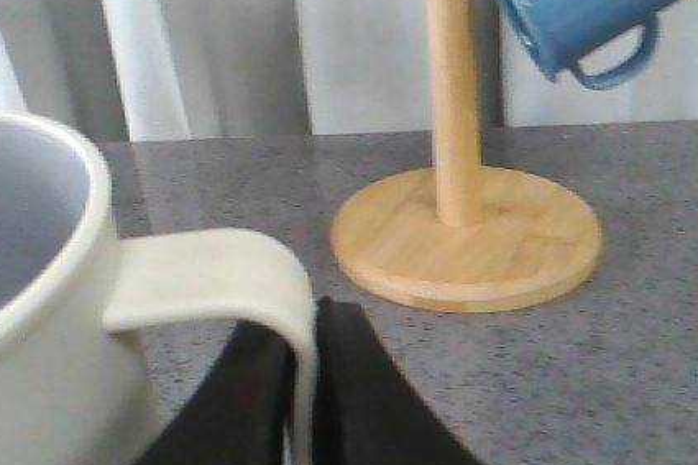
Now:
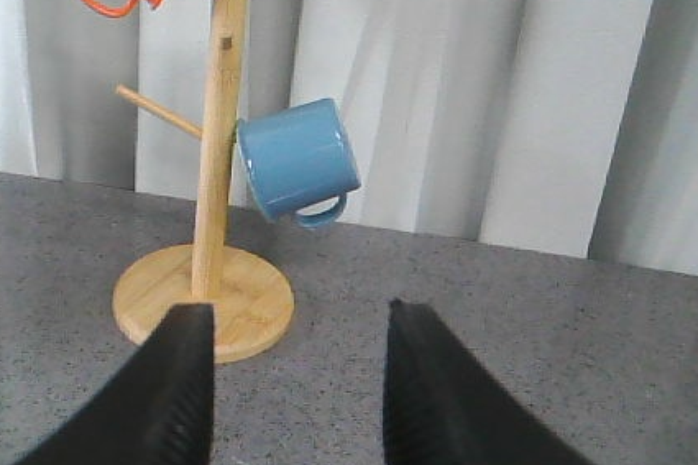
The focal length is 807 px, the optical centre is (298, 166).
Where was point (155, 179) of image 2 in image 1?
[337, 115]
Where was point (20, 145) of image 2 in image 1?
[164, 101]
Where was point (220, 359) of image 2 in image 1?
[523, 300]
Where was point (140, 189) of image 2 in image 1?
[320, 132]
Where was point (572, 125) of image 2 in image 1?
out of view
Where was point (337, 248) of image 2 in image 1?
[616, 151]
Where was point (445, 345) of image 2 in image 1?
on the gripper
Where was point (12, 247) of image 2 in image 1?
[178, 213]
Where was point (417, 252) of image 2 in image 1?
out of view
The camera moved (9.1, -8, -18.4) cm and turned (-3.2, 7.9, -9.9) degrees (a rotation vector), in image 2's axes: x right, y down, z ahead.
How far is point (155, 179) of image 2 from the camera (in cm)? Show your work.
In image 1: (337, 115)
Lens distortion: small
Without the rotation = (337, 115) rotated by (3.2, -7.9, 9.9) degrees = (238, 67)
Disparity in y = 67 - 179 = -112 px
Pixels from centre = 67 - 166 = -99 px
Depth = (focal length · move down - pixels from centre · move ahead) / disparity = (807 · (-8) - (-99) · (-18.4)) / (-112) = (-6456 - 1821.6) / (-112) = -8277.6 / (-112) = 73.9 cm
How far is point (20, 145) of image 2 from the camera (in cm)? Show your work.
In image 1: (164, 101)
Lens distortion: small
Without the rotation = (164, 101) rotated by (3.2, -7.9, 9.9) degrees = (63, 20)
Disparity in y = 20 - 145 = -125 px
Pixels from centre = 20 - 166 = -146 px
Depth = (focal length · move down - pixels from centre · move ahead) / disparity = (807 · (-8) - (-146) · (-18.4)) / (-125) = (-6456 - 2686.4) / (-125) = -9142.4 / (-125) = 73.1 cm
